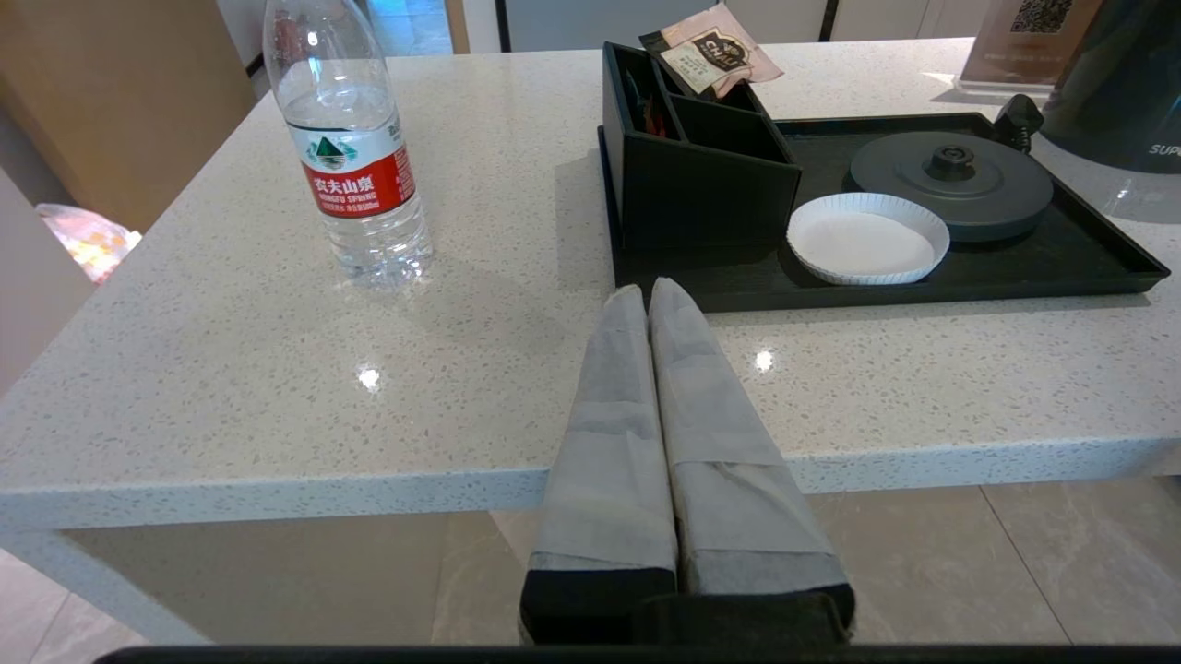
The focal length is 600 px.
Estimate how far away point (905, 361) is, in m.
0.349
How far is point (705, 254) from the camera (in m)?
0.409
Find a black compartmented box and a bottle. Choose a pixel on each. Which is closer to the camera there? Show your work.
Black compartmented box: pixel (707, 183), depth ≈ 37.5 cm
Bottle: pixel (326, 63), depth ≈ 27.9 cm
Depths: 27.9 < 37.5
Closer: bottle
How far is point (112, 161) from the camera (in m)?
1.596
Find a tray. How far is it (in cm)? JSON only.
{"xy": [1076, 259], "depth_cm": 41.4}
